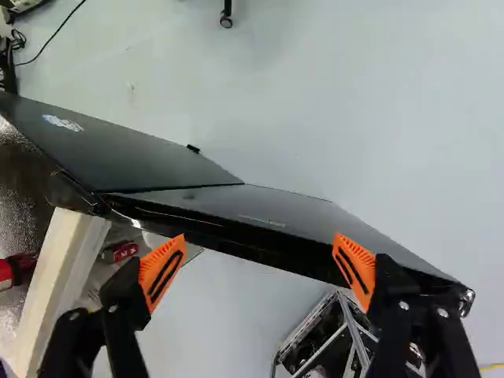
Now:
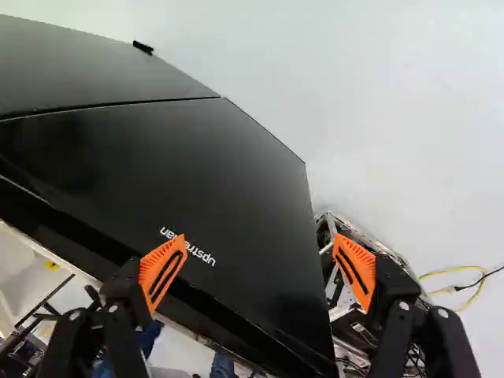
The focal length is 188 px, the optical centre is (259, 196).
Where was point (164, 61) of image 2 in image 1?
[206, 158]
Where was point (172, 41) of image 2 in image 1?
[214, 146]
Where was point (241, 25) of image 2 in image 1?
[265, 140]
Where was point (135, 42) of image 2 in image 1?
[188, 145]
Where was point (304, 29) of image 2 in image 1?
[309, 144]
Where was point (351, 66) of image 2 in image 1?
[345, 168]
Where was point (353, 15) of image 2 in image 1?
[343, 137]
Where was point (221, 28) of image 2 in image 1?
[251, 141]
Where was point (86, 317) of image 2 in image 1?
on the gripper
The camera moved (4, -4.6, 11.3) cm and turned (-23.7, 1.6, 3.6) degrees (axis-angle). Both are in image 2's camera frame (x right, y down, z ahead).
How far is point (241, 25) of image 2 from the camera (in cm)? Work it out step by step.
Same point in image 1: (265, 140)
Lens distortion: small
Without the rotation = (265, 140) rotated by (23.7, -1.6, -3.6) degrees = (253, 37)
Parallax in x = 253 - 241 = 12 px
Pixels from centre = 253 - 259 = -6 px
Depth = (focal length * move right - pixels from centre * move ahead) / parallax = (188 * 4 - (-6) * 11.3) / 12 = (752 - (-67.8)) / 12 = 819.8 / 12 = 68.3 cm
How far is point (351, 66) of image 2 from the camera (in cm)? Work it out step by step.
Same point in image 1: (345, 168)
Lens distortion: small
Without the rotation = (345, 168) rotated by (23.7, -1.6, -3.6) degrees = (348, 72)
Parallax in y = 72 - 66 = 6 px, too small to triangulate
Estimated depth ≈ 69.6 cm
